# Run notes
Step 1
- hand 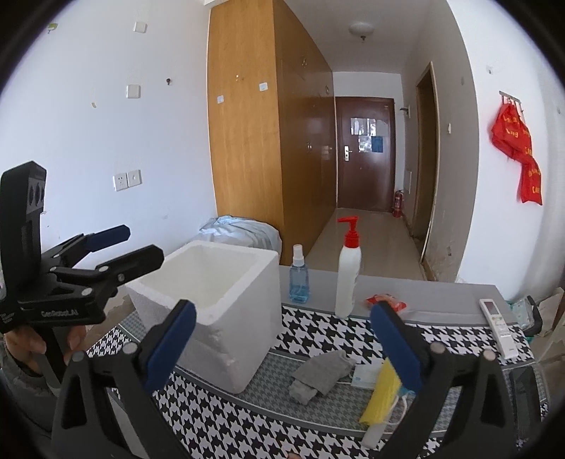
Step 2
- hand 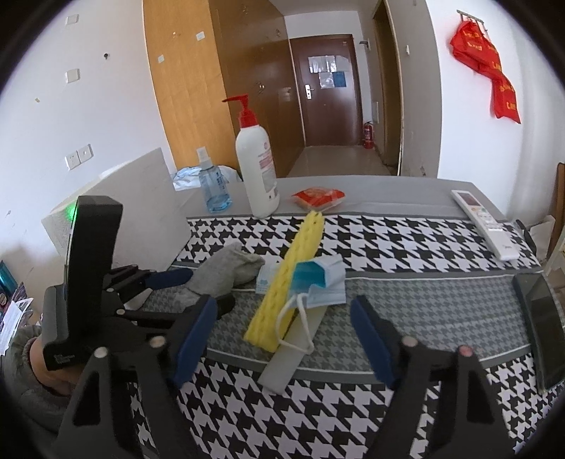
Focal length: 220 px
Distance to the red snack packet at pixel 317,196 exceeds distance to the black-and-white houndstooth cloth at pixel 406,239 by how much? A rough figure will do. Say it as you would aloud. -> Eight centimetres
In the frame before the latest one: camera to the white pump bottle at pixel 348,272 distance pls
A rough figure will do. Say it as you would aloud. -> Thirty-seven centimetres
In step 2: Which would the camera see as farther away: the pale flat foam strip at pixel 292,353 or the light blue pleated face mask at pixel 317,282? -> The pale flat foam strip
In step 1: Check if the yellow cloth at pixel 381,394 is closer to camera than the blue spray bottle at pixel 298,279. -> Yes
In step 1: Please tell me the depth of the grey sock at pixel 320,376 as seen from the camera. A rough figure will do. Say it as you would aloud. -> Twenty-six centimetres
